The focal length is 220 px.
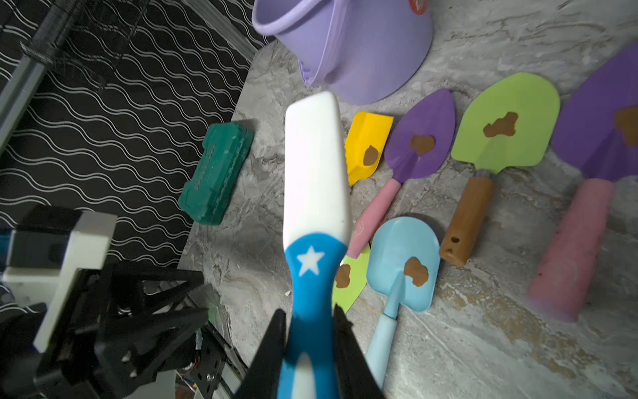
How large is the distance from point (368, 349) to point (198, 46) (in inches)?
32.82

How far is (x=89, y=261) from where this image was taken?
154 millimetres

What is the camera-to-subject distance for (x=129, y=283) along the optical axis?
8.71 inches

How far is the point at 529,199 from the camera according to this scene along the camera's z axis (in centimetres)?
19.9

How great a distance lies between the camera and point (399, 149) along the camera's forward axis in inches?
11.27

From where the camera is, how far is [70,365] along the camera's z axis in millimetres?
160

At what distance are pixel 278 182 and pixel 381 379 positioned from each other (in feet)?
1.069

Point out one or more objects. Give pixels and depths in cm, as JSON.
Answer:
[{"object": "brush", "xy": [316, 165], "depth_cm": 11.4}]

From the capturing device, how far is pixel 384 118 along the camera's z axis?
1.004 ft

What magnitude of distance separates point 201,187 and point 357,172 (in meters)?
0.404

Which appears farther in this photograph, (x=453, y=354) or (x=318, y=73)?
(x=318, y=73)

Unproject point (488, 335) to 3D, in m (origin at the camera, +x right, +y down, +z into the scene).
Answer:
(0.153, 0.112, 0.190)

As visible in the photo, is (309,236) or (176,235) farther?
(176,235)

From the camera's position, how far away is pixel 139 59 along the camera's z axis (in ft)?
1.903

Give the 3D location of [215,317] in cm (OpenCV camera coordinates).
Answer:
(-18.5, 22.6, 44.2)

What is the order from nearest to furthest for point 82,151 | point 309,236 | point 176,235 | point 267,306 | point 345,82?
1. point 309,236
2. point 345,82
3. point 267,306
4. point 82,151
5. point 176,235

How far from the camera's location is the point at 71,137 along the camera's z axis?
19.73 inches

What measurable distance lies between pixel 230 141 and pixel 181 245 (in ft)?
1.214
